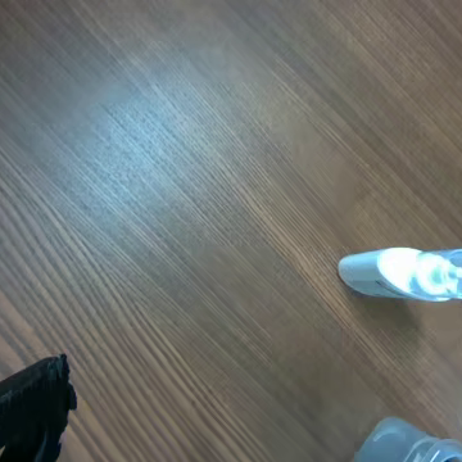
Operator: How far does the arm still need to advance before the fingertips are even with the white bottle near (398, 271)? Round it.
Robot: about 17cm
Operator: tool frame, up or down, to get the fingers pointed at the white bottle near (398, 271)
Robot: down
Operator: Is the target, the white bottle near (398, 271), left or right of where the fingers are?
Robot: right
